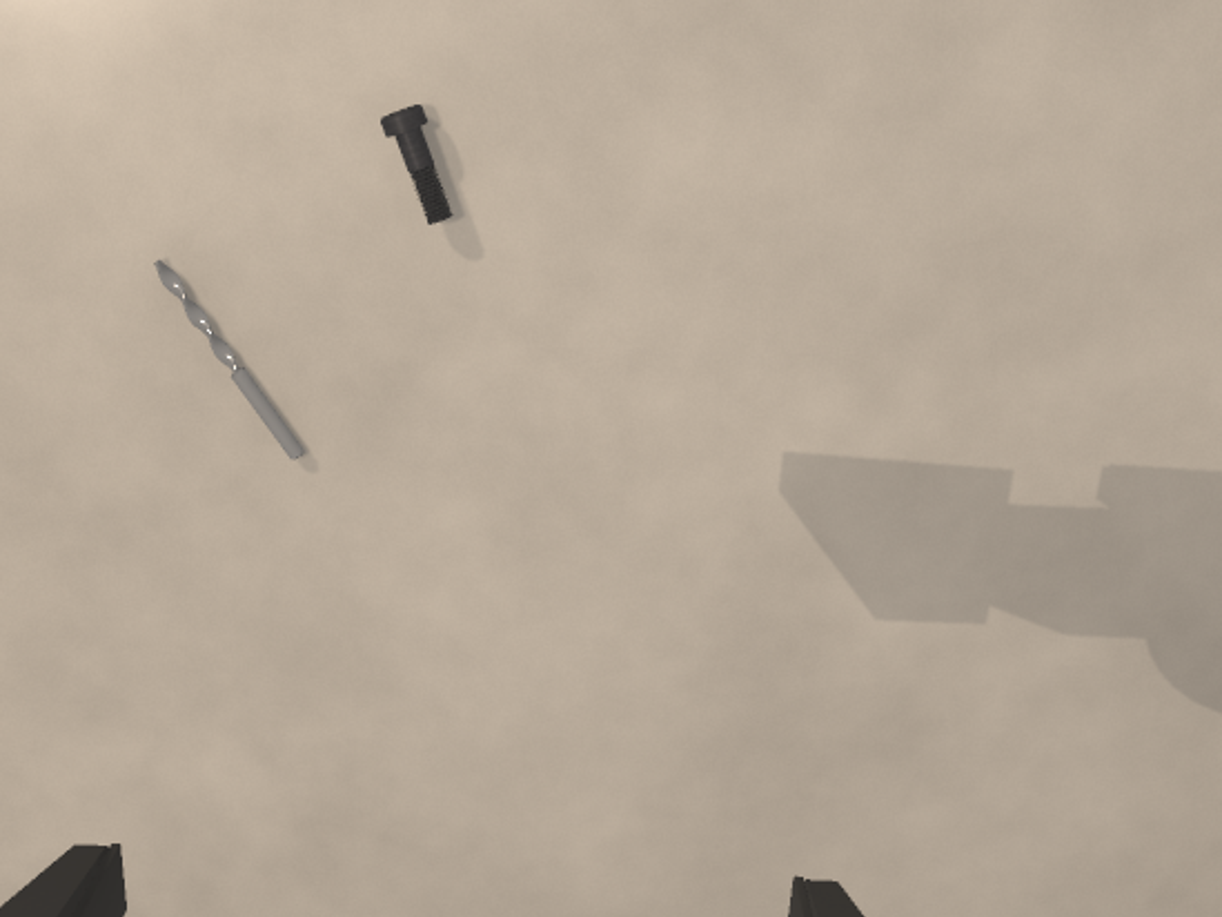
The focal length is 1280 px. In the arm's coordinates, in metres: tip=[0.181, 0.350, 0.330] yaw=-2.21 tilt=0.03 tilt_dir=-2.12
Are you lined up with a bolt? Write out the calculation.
Bolt: pixel (419, 159)
Where the gripper would land: (507, 331)
Error right in the image ≈ -0.026 m
Error up in the image ≈ 0.050 m
Image right, in the arm's axes = (cos(yaw), sin(yaw)) = (cos(-2.21), sin(-2.21)) = (-0.597, -0.803)
Image up, in the arm's axes = (-sin(yaw), cos(yaw)) = (0.803, -0.597)
Move = error right × image right + error up × image up = -0.026 × (-0.597, -0.803) + 0.050 × (0.803, -0.597) = (0.056, -0.009) m
Target = tip + move = (0.181, 0.350) + (0.056, -0.009) = (0.237, 0.341) m
Length of the move = √(0.056² + (-0.009)²) = 0.057 m
Lined up (within 0.02 m)? 0.057 ≥ 0.02, so no
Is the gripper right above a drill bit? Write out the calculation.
Drill bit: pixel (230, 361)
Where the gripper would land: (507, 331)
Error right in the image ≈ -0.082 m
Error up in the image ≈ -0.011 m
Image right, in the arm's axes = (cos(yaw), sin(yaw)) = (cos(-2.21), sin(-2.21)) = (-0.597, -0.803)
Image up, in the arm's axes = (-sin(yaw), cos(yaw)) = (0.803, -0.597)
Move = error right × image right + error up × image up = -0.082 × (-0.597, -0.803) + (-0.011) × (0.803, -0.597) = (0.040, 0.072) m
Target = tip + move = (0.181, 0.350) + (0.040, 0.072) = (0.221, 0.422) m
Length of the move = √(0.040² + 0.072²) = 0.082 m
Lined up (within 0.02 m)? 0.082 ≥ 0.02, so no
